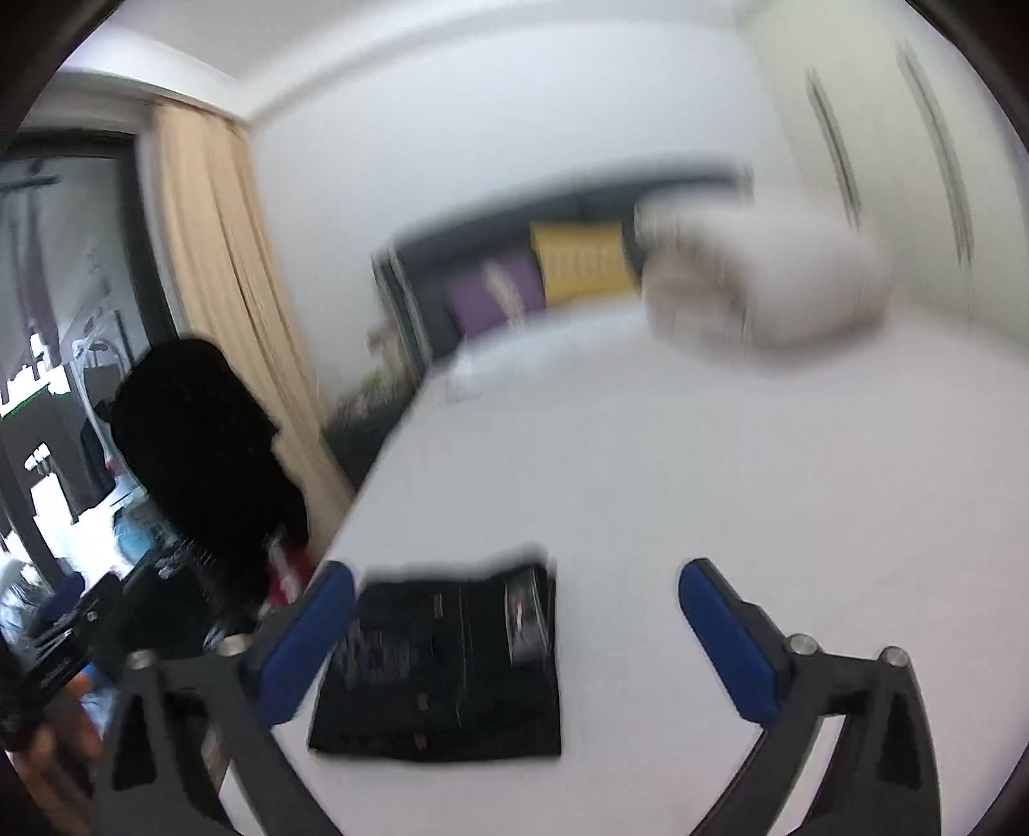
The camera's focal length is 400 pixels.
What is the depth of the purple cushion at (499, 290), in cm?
158.3
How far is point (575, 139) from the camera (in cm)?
144.3
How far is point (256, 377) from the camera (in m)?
1.43
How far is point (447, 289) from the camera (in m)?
1.55
